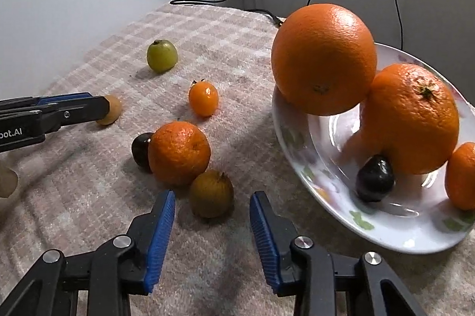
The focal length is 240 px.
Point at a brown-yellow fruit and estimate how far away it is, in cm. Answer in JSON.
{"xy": [211, 194], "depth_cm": 12.7}
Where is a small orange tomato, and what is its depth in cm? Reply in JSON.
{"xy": [203, 97], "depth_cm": 18.5}
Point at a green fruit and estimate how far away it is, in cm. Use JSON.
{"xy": [162, 55], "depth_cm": 23.3}
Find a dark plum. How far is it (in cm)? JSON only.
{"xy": [374, 178], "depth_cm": 10.1}
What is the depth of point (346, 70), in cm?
9.8
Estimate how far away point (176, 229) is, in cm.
13.4
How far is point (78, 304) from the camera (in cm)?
10.5
